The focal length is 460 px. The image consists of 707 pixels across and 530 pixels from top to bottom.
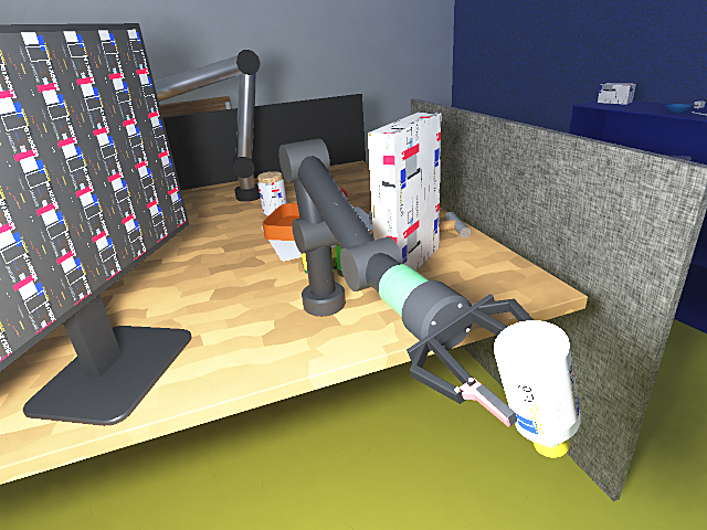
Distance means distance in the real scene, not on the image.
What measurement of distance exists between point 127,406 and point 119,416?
0.018 meters

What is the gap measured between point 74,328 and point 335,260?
500 mm

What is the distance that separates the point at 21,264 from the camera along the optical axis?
0.565 meters

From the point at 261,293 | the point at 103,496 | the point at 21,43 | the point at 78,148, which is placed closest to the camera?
the point at 21,43

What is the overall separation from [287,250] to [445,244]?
0.375m

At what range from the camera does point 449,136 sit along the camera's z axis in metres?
1.580

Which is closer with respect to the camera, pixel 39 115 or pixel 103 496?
pixel 39 115

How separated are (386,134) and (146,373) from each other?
54.8 cm

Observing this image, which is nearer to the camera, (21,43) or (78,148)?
(21,43)

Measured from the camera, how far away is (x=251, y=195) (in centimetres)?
144.5

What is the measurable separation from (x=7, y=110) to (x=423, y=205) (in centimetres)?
68.2

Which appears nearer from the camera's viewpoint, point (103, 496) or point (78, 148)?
point (78, 148)

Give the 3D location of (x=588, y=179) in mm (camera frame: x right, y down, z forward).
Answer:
(539, -196, 1056)

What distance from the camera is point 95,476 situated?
139.0 centimetres

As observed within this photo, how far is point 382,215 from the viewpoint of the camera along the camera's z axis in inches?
33.78

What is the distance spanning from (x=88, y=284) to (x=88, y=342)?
90 mm

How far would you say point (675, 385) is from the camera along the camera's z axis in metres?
1.556

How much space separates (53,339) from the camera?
0.834 m

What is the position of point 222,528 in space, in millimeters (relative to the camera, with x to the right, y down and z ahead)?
(-346, 696, 1215)

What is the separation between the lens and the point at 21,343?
0.568 metres

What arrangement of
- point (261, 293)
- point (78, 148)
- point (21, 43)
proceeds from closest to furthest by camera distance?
point (21, 43)
point (78, 148)
point (261, 293)

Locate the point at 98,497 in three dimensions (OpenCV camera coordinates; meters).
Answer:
(-0.733, 0.669, 1.324)

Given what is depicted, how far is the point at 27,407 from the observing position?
66.4 centimetres
